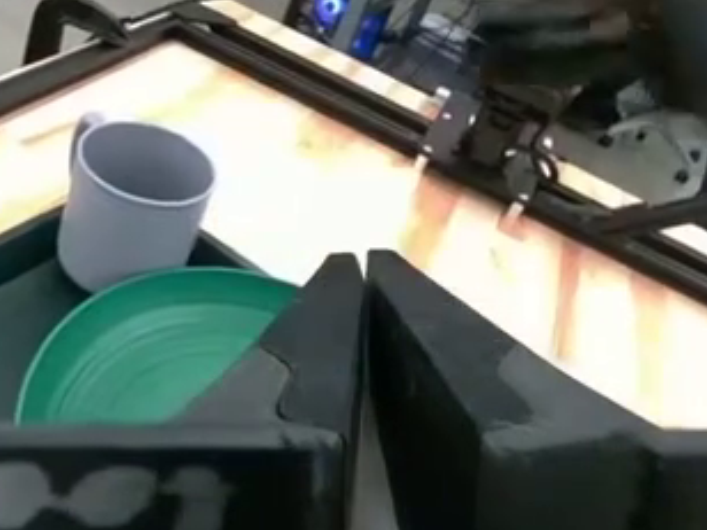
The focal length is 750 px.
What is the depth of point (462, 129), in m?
0.852
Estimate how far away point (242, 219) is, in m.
0.633
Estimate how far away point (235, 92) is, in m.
0.842
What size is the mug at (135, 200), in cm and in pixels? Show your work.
Actual size ≈ 10.9 cm
Edge pixels: (120, 280), (150, 124)
Size in pixels = √((150 − 120)² + (280 − 124)²) = 159 px
